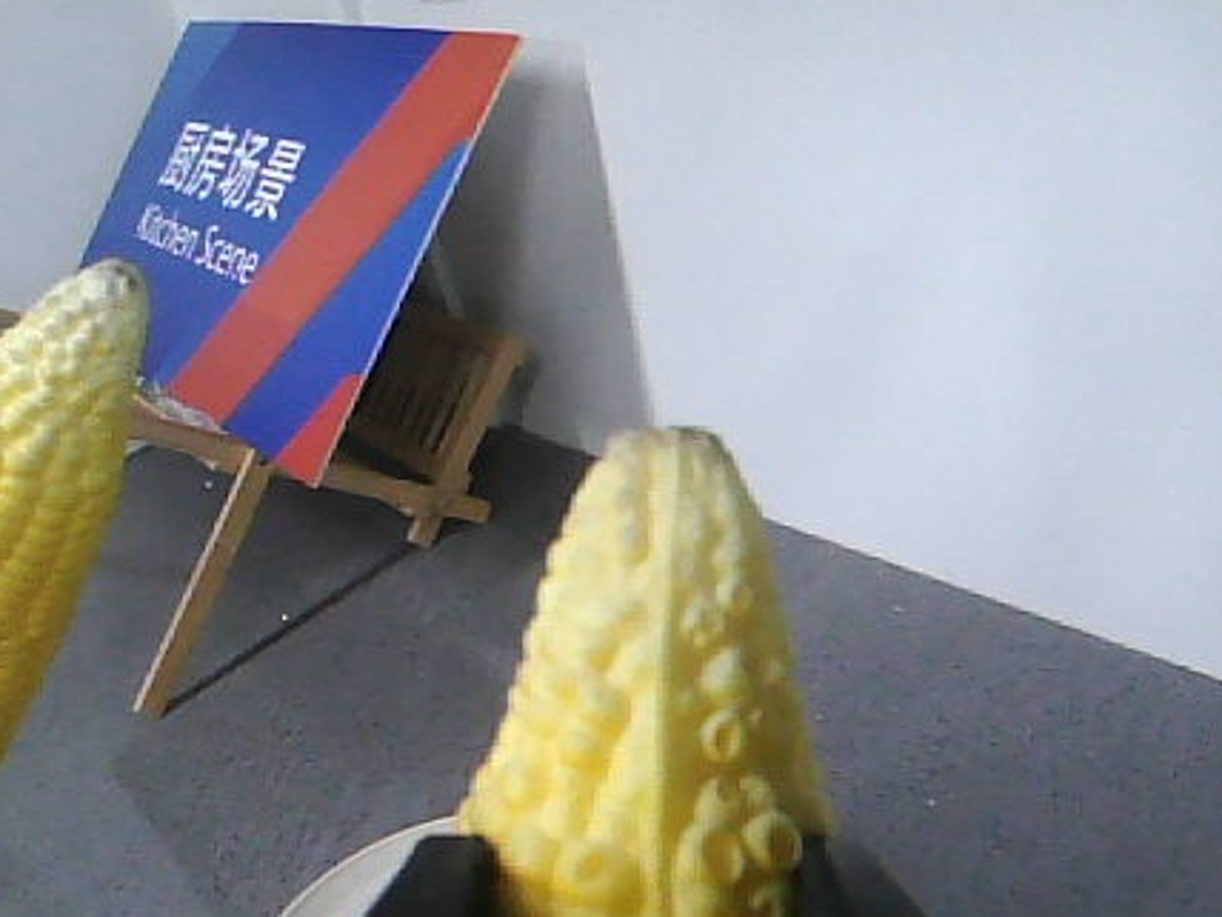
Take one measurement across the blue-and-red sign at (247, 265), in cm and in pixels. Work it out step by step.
True size ≈ 29.3 cm
Edge pixels: (186, 400), (358, 26)
Size in pixels = √((358 − 186)² + (400 − 26)²) = 412 px
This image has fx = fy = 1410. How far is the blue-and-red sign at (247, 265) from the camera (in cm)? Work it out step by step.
Distance = focal length × true size / size in pixels = 1410 × 29.3 / 412 = 100.3 cm
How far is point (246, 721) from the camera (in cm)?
93.8
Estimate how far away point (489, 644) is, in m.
0.948
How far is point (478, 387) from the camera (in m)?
1.073
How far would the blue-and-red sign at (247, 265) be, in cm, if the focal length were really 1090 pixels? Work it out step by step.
Distance = focal length × true size / size in pixels = 1090 × 29.3 / 412 = 77.5 cm
